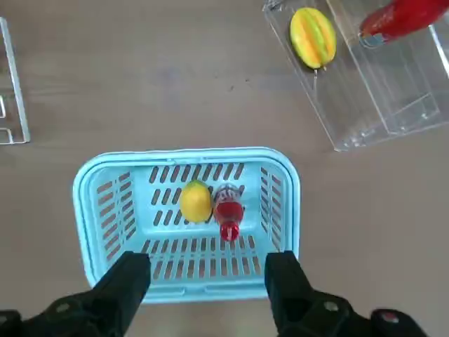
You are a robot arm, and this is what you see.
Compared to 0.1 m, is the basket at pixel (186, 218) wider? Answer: yes
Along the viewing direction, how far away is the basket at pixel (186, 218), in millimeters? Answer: approximately 531 mm
